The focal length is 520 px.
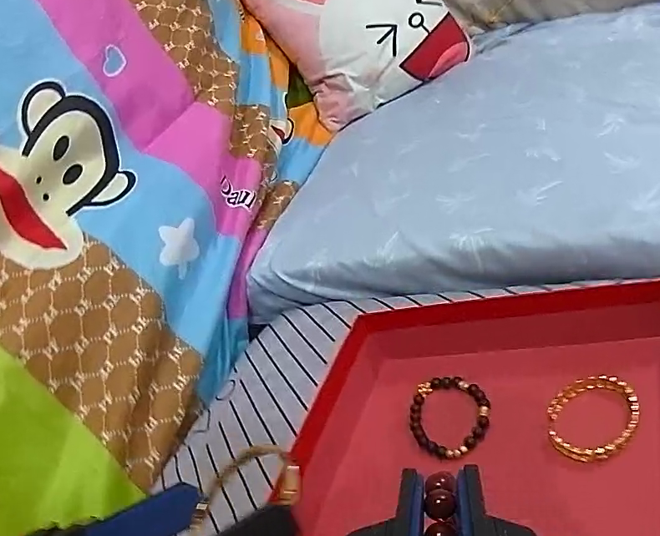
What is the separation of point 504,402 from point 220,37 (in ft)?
2.21

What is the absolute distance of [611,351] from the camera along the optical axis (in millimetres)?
297

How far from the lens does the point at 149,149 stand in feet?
1.95

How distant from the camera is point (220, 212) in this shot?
61.1 centimetres

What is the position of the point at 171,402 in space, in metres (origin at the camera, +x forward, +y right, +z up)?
(0.474, -0.157, -0.123)

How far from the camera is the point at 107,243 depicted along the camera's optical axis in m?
0.49

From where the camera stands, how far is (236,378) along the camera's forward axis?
50.0 cm

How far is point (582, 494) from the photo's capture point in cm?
23.1

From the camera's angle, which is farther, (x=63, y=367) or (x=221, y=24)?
(x=221, y=24)

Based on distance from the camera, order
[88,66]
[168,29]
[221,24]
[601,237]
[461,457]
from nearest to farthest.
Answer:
1. [461,457]
2. [601,237]
3. [88,66]
4. [168,29]
5. [221,24]

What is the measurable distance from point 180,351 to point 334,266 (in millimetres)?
177

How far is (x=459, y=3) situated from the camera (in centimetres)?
101.3

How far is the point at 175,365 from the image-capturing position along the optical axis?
495 millimetres

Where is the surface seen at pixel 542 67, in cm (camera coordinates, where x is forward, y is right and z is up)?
(74.7, 32.2, 33.9)

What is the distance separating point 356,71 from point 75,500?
769mm

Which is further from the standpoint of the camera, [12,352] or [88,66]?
[88,66]

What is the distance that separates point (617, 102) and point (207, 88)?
0.53 meters
